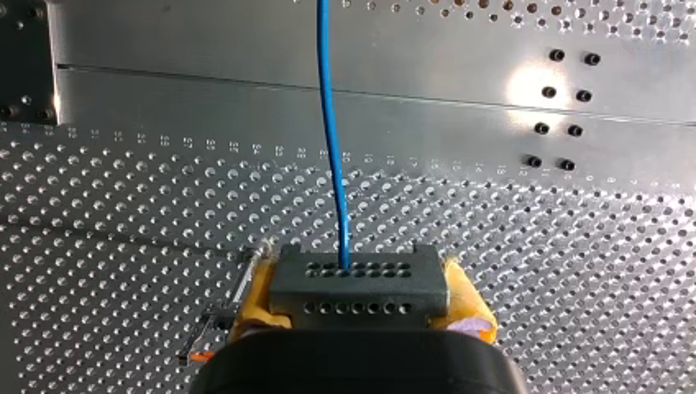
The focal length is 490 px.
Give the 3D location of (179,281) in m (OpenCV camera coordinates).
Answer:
(-0.164, 0.068, 0.477)

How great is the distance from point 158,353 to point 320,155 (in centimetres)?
26.3

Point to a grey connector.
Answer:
(358, 276)

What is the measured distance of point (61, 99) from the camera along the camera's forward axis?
42.3 cm

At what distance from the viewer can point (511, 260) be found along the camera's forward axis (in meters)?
0.472

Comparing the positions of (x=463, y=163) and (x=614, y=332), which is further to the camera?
(x=614, y=332)

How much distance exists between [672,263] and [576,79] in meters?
0.206

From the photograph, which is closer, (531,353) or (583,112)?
(583,112)

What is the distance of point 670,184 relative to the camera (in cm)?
45.0

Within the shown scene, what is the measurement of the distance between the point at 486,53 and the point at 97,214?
37.3 cm

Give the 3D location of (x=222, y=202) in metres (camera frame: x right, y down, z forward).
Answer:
(-0.118, -0.008, 0.456)

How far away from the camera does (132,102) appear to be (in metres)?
0.424

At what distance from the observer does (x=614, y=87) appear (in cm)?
42.2

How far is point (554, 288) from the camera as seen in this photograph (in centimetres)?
48.2

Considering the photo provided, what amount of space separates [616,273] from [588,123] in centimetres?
15.1

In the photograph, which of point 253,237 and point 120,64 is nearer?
point 120,64

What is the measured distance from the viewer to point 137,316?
0.487 m

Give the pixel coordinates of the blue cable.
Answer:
(329,123)

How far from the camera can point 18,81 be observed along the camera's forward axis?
1.359 feet
